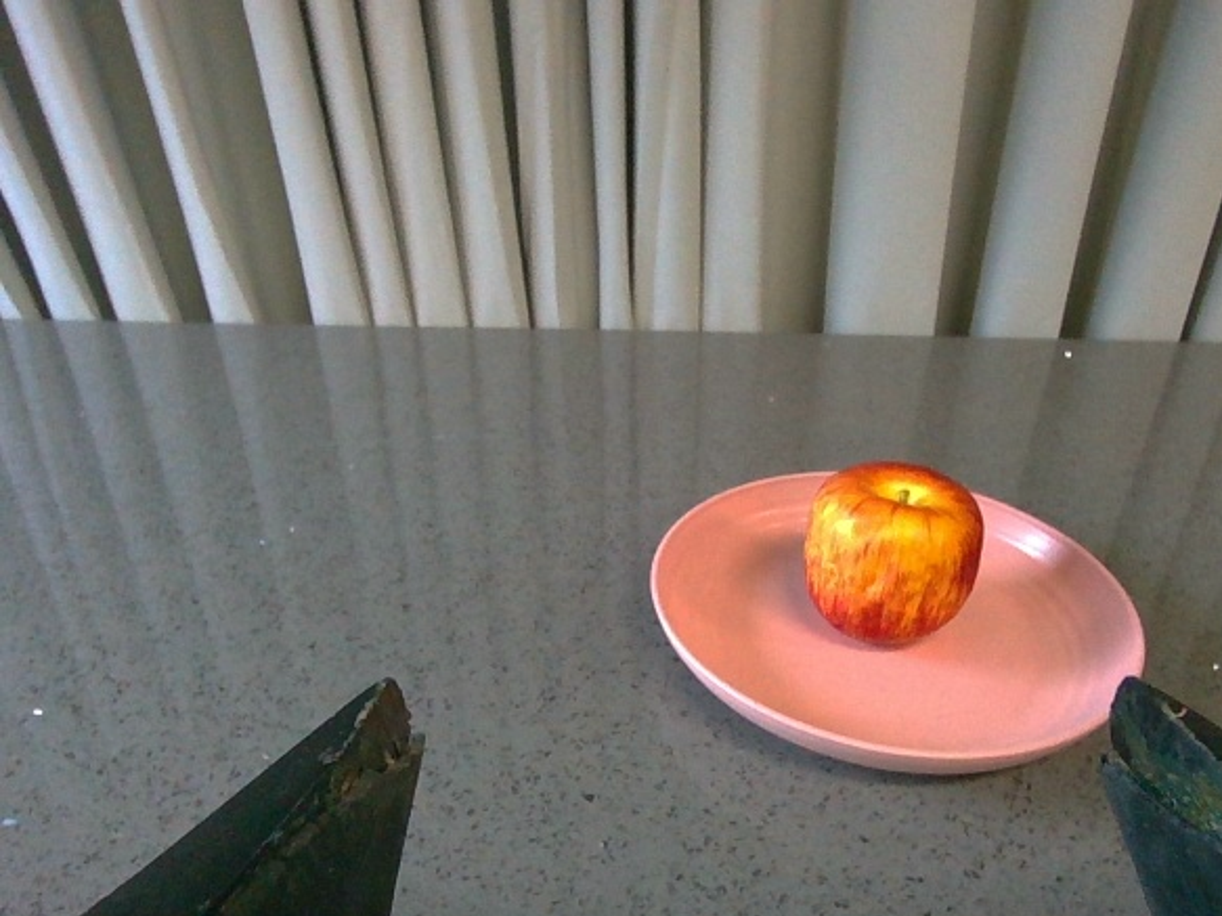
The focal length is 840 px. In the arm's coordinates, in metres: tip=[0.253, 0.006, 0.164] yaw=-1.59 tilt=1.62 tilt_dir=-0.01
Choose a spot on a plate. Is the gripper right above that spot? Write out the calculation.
Plate: pixel (1007, 703)
Spot straight below the gripper: below the image
Error right in the image ≈ 0.122 m
Error up in the image ≈ 0.166 m
Image right, in the arm's axes = (cos(yaw), sin(yaw)) = (cos(-1.59), sin(-1.59)) = (-0.019, -1.000)
Image up, in the arm's axes = (-sin(yaw), cos(yaw)) = (1.000, -0.019)
Move = error right × image right + error up × image up = 0.122 × (-0.019, -1.000) + 0.166 × (1.000, -0.019) = (0.164, -0.125) m
Goal = tip + move = (0.253, 0.006) + (0.164, -0.125) = (0.417, -0.119) m
Length of the move = √(0.164² + (-0.125)²) = 0.206 m
Lined up (within 0.02 m)? 0.206 ≥ 0.02, so no
